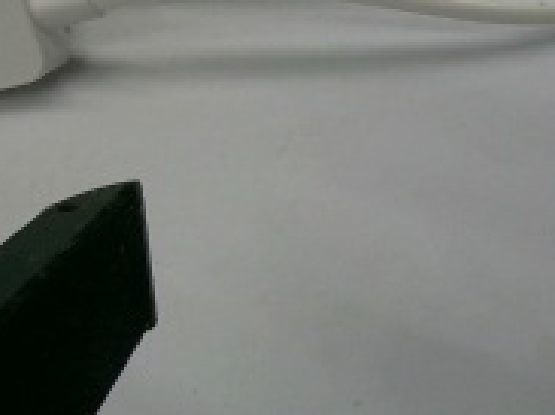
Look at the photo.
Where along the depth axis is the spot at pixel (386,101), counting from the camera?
I'd estimate 0.169 m.
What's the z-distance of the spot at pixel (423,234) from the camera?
It's roughly 0.143 m from the lens.
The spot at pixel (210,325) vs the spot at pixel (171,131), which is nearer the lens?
The spot at pixel (210,325) sits closer.
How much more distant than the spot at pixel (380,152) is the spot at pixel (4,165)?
Approximately 0.027 m.
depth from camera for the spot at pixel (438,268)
Close to 0.138 m.
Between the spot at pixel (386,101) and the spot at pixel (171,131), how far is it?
Best guess: 0.058 m.
